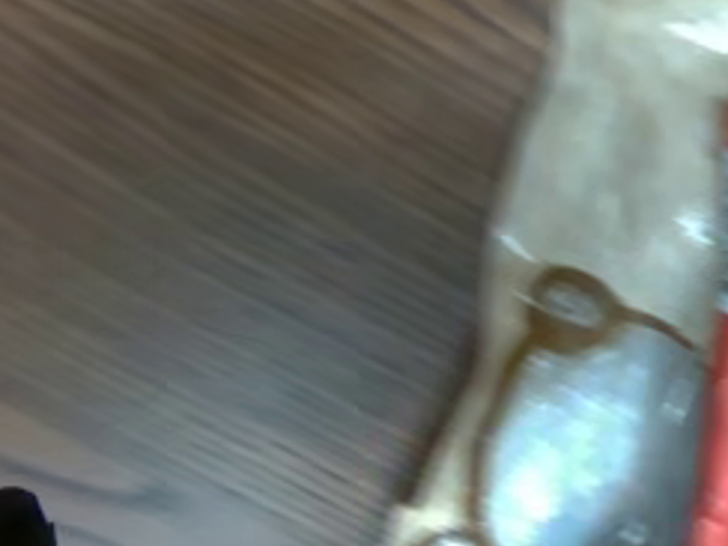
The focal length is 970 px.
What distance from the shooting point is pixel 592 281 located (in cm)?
21.1

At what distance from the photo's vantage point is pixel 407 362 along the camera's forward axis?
240 mm

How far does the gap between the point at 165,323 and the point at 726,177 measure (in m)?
0.138

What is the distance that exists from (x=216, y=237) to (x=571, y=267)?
8.4 cm

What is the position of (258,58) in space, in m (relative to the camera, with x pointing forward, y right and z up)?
(0.225, -0.023, 0.049)

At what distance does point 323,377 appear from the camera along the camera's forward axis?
0.245m

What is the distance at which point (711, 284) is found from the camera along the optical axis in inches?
7.68

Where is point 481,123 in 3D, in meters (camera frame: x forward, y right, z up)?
(0.220, 0.027, 0.034)

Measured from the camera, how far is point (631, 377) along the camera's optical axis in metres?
0.215

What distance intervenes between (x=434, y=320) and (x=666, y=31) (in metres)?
0.088

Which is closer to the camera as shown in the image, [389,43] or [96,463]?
[389,43]

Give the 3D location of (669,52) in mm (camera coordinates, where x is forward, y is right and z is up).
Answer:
(190, 63, 45)

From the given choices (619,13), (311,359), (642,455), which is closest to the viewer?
(619,13)

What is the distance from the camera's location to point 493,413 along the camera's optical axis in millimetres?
226

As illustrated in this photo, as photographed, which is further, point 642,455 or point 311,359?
point 311,359

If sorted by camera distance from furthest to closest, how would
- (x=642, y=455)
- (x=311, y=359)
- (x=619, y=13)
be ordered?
(x=311, y=359), (x=642, y=455), (x=619, y=13)

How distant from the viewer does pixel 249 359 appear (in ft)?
0.810

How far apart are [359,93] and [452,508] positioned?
99mm

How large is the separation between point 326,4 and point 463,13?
0.101 feet

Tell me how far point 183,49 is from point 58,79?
0.099 ft

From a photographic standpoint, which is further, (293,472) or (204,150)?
(293,472)

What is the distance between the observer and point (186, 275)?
244 mm

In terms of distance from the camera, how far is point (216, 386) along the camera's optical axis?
0.251 meters
